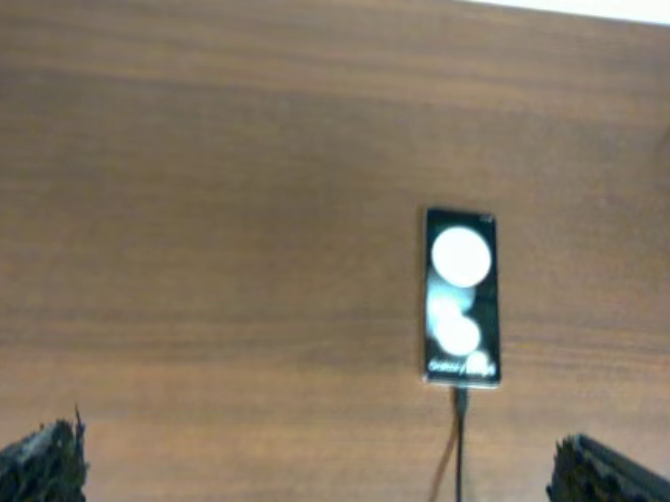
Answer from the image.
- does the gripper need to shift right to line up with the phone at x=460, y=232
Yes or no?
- Yes.
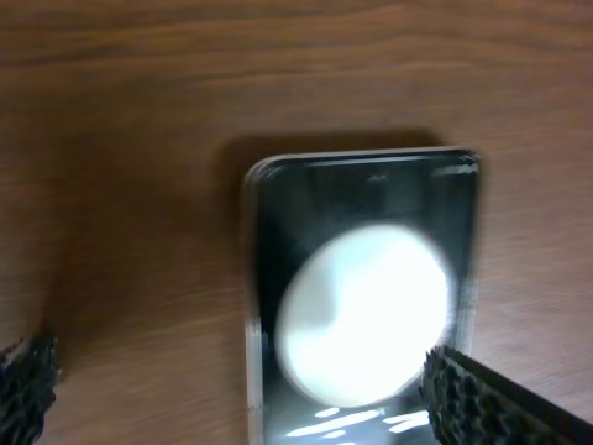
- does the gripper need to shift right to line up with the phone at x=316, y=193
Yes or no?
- Yes.
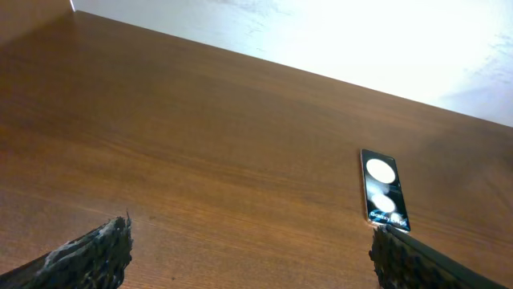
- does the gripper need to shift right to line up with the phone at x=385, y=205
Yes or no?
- Yes.
